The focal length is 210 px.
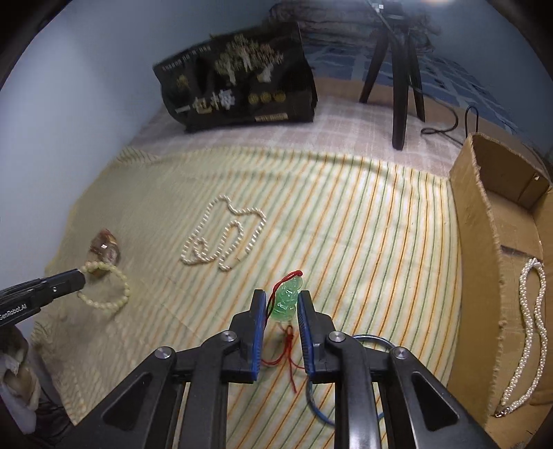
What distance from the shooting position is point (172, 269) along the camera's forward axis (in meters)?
0.19

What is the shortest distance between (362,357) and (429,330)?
9.9 cm

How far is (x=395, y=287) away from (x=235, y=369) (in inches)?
5.09

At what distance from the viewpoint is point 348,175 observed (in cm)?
19.8

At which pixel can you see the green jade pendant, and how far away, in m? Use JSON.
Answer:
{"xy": [287, 301], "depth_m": 0.129}

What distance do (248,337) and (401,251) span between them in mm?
137

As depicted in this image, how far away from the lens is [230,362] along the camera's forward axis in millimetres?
67

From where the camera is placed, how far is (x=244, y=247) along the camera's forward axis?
18.3 centimetres

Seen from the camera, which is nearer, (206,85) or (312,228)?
(312,228)

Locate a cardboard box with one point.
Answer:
(484, 221)

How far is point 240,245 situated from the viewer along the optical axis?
18.5cm

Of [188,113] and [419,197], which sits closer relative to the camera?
[419,197]

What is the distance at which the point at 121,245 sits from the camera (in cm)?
21.9

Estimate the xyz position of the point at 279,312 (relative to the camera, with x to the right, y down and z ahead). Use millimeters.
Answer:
(0, 45, 127)

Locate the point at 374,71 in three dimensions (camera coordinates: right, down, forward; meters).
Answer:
(0.139, -0.245, 0.212)

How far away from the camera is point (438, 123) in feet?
0.75

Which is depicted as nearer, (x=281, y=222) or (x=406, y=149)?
(x=281, y=222)

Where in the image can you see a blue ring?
[313,394]

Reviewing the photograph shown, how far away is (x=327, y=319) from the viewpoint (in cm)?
9.4

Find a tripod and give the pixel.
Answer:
[397, 69]

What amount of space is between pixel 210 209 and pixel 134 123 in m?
0.42
